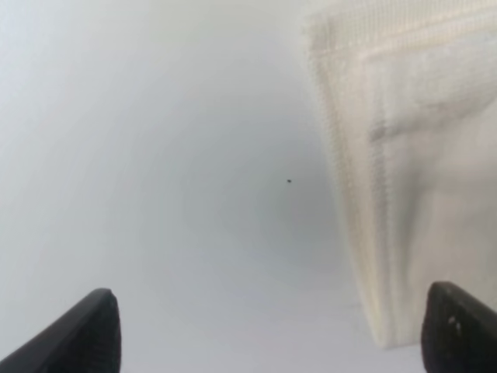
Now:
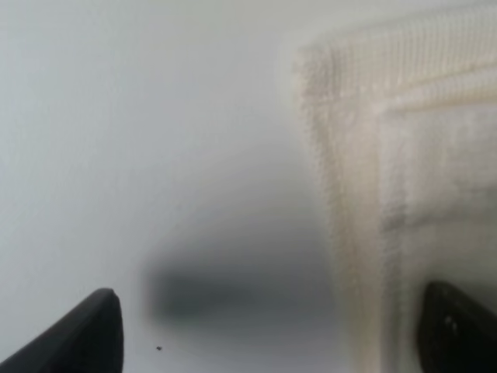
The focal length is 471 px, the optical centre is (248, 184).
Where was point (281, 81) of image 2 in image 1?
out of view
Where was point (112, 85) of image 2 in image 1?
out of view
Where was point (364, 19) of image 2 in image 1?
out of view
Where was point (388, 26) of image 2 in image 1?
out of view
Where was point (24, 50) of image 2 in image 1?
out of view
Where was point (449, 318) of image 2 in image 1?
on the gripper
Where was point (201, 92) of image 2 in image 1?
out of view
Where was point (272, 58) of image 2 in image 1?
out of view
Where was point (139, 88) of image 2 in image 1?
out of view
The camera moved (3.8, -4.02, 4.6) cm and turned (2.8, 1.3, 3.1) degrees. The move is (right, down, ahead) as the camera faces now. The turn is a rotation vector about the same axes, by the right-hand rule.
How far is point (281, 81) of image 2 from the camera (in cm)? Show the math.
In image 1: out of view, so can't triangulate
Depth by eye ≈ 12.0 cm
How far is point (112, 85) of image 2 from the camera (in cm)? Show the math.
In image 1: out of view, so can't triangulate
Depth by eye ≈ 12.1 cm
